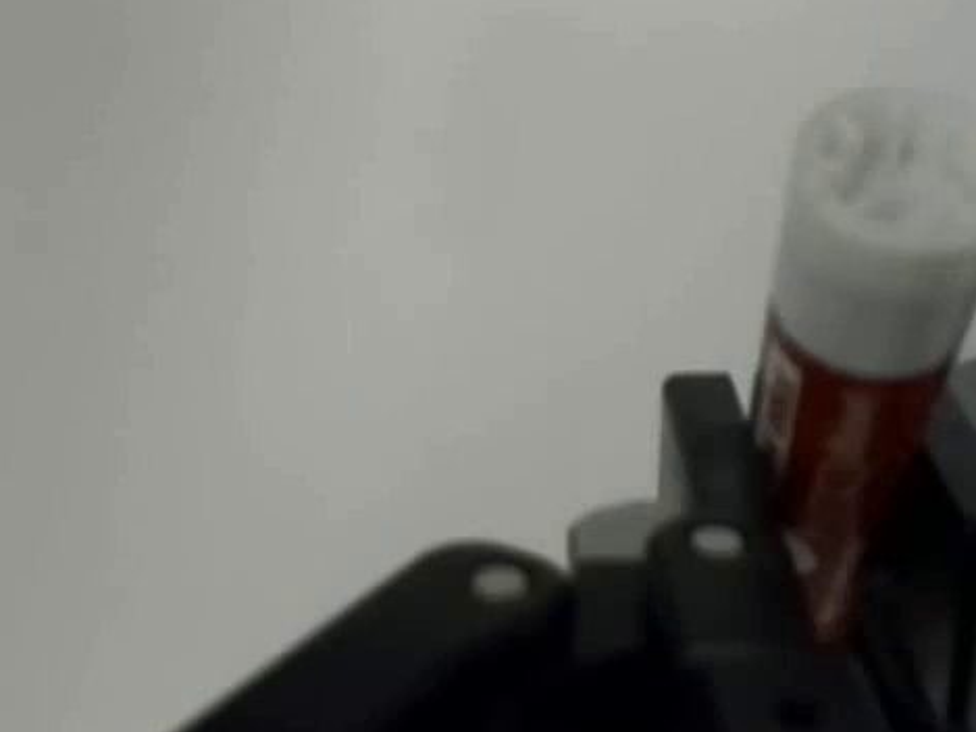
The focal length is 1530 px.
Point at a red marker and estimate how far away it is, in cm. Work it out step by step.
Pixel: (897, 196)
Edges: (764, 344), (943, 380)
Size in pixels = sqrt((943 - 764)^2 + (380 - 344)^2) = 183 px
True size ≈ 1.5 cm
Distance = focal length * true size / size in pixels = 1530 * 1.5 / 183 = 12.5 cm
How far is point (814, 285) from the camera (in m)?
0.123
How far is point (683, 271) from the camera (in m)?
0.329
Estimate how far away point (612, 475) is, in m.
0.340
